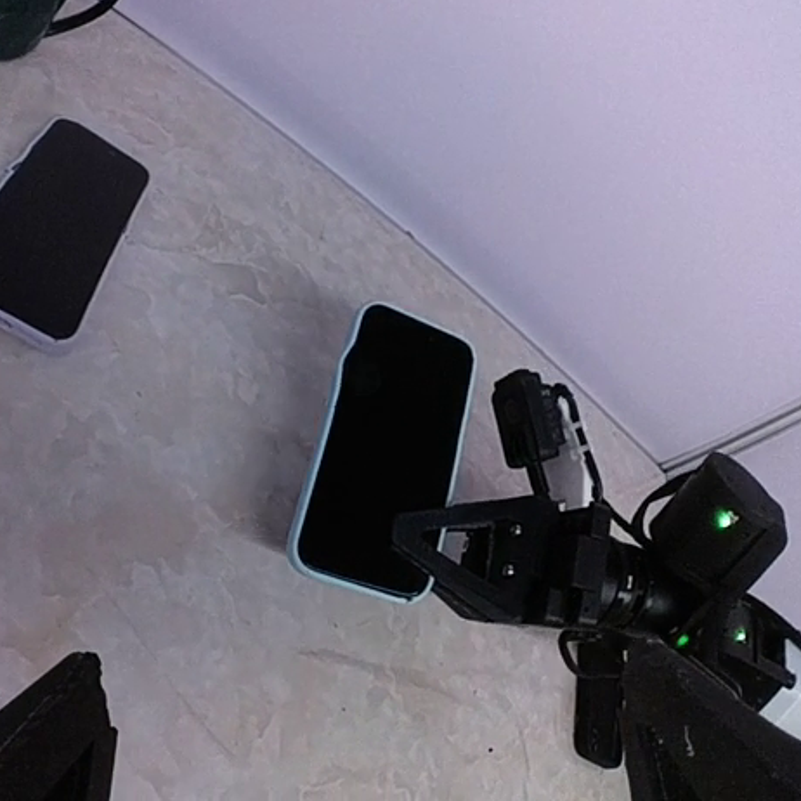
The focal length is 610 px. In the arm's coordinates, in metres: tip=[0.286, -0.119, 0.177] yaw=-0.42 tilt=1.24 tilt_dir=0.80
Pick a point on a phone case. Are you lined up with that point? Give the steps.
Phone case: pixel (304, 567)
Spot straight below the gripper: (50, 714)
Offset right in the image ~ 0.101 m
Offset up in the image ~ 0.085 m
Image right, in the arm's axes = (cos(yaw), sin(yaw)) = (cos(-0.42), sin(-0.42)) = (0.913, -0.408)
Image up, in the arm's axes = (-sin(yaw), cos(yaw)) = (0.408, 0.913)
Move = offset right * image right + offset up * image up = 0.101 * (0.913, -0.408) + 0.085 * (0.408, 0.913) = (0.127, 0.036) m
New position = tip + move = (0.286, -0.119) + (0.127, 0.036) = (0.413, -0.083) m
Length of the move = sqrt(0.127**2 + 0.036**2) = 0.132 m
Lined up (within 0.02 m)? 0.132 >= 0.02, so no
